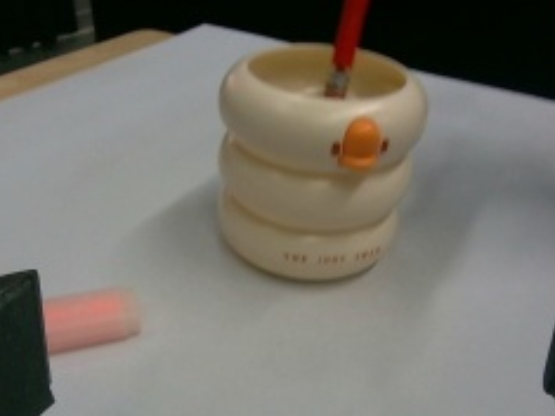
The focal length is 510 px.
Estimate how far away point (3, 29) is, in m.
2.158
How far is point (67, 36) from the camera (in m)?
2.431
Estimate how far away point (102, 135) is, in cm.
40.3
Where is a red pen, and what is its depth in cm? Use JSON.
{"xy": [345, 60], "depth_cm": 26.0}
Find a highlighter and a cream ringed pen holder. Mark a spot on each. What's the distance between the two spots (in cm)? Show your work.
Highlighter: at (90, 317), depth ~ 23.4 cm
Cream ringed pen holder: at (315, 150), depth ~ 22.3 cm
Difference in the image plane ~ 12.5 cm
Depth difference = 23.4 - 22.3 = 1.1 cm
Total distance = sqrt(difference in the image plane**2 + depth difference**2) = sqrt(12.5**2 + 1.1**2) = 12.5 cm
